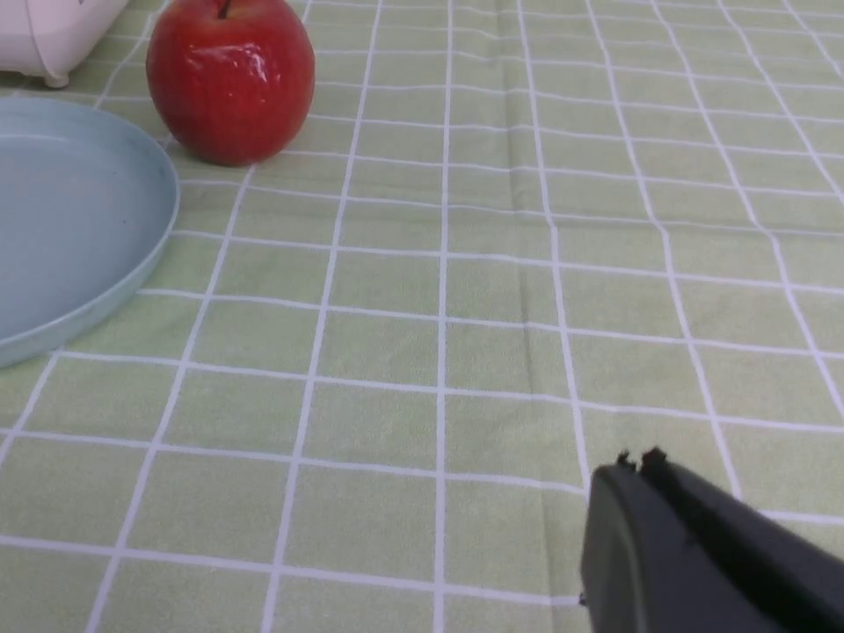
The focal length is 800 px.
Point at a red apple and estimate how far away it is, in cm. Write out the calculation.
Position in the image: (229, 60)
Endpoints: (149, 83), (314, 83)
Size in pixels = 314 - 149 = 165 px
Physical size ≈ 7.6 cm
Distance from the camera = focal length * physical size / size in pixels = 800 * 7.6 / 165 = 36.8 cm
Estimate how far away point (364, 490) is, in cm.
25.4
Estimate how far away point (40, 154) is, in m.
0.393
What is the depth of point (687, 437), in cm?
27.1
